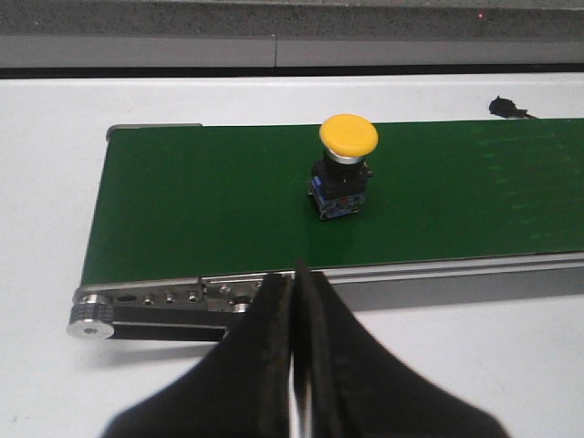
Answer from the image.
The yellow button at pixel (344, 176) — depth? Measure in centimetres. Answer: About 30.3 centimetres.
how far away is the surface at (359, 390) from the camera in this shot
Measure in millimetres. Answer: About 66 millimetres.
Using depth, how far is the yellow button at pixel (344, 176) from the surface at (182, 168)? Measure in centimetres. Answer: It's about 13.7 centimetres.
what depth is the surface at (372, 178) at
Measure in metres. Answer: Maybe 0.368 metres.
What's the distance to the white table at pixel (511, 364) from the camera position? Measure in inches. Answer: Looks like 13.7 inches.
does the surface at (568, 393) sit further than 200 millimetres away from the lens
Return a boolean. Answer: true
